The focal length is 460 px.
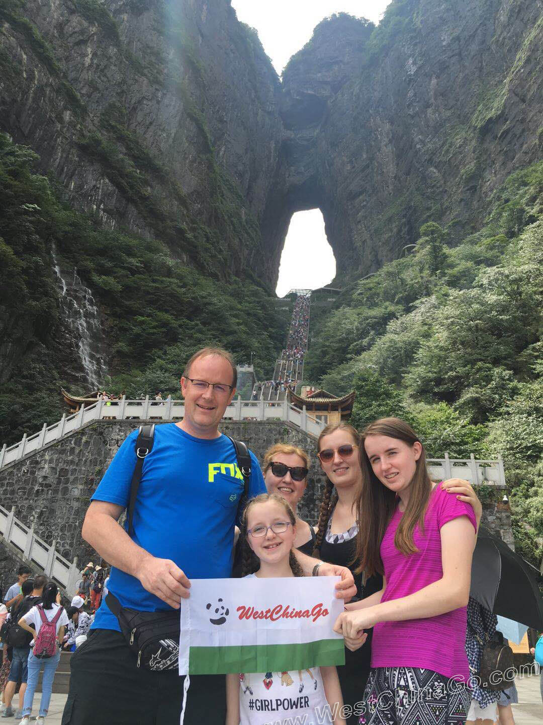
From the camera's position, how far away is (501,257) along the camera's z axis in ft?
86.8

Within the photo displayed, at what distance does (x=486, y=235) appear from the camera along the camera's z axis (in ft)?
104

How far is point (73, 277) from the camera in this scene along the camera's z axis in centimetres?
2583

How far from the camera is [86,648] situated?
6.15 ft

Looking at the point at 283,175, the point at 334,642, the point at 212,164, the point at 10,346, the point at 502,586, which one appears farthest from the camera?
the point at 283,175

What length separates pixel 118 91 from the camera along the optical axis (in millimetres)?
37125

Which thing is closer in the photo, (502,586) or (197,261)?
(502,586)

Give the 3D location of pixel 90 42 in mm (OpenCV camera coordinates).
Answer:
(-13962, -24651, 35531)

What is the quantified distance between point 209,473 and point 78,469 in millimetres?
12993

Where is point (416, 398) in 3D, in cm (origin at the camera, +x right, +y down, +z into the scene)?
(648, 161, 2067)

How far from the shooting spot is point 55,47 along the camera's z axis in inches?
1312

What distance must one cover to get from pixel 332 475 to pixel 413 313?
27.0 meters

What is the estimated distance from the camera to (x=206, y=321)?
100 feet

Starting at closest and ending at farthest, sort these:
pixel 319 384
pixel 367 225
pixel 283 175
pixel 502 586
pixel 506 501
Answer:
pixel 502 586 < pixel 506 501 < pixel 319 384 < pixel 367 225 < pixel 283 175

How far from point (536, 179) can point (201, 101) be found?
1360 inches

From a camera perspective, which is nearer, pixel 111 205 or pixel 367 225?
pixel 111 205

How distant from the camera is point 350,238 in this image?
58.3m

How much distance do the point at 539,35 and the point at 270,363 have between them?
30.0 metres

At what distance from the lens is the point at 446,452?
37.8 feet

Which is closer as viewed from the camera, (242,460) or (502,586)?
(242,460)

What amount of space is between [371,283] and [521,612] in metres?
39.7

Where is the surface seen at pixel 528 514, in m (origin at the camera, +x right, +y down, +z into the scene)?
(6.70, 3.96, 12.04)

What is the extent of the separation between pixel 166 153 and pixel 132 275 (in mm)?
15476
